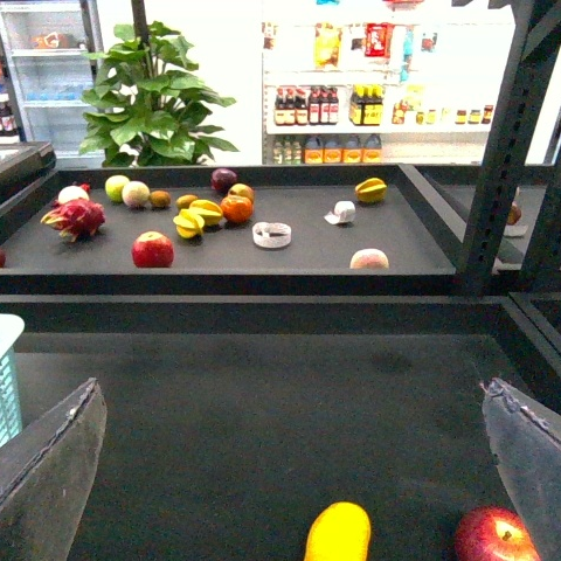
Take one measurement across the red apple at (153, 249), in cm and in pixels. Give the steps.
Physical span ≈ 8.9 cm
Edges: (132, 249), (173, 249)
Span in the image = 173 - 132 = 41 px
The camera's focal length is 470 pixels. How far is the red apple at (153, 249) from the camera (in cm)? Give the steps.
Depth = focal length × physical span / span in the image = 470 × 8.9 / 41 = 102.0 cm
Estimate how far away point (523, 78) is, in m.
0.642
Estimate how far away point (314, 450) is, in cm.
62.7
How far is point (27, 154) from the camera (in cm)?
142.3
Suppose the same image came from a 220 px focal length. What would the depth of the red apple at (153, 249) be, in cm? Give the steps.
Depth = focal length × physical span / span in the image = 220 × 8.9 / 41 = 47.8 cm
